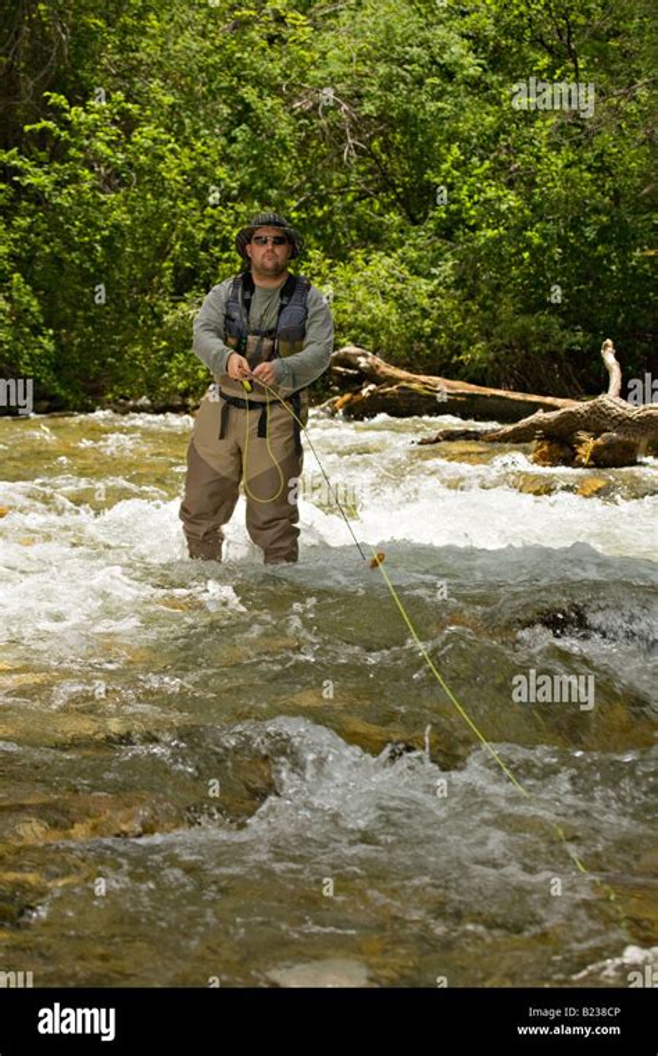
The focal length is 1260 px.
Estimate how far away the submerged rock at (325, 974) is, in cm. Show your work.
Edge pixels: (267, 973), (368, 972)
Actual span ≈ 27.6 cm
Span in the image = √((368 − 267)² + (973 − 972)²) = 101 px
Distance = focal length × actual span / span in the image = 1260 × 27.6 / 101 = 344.3 cm
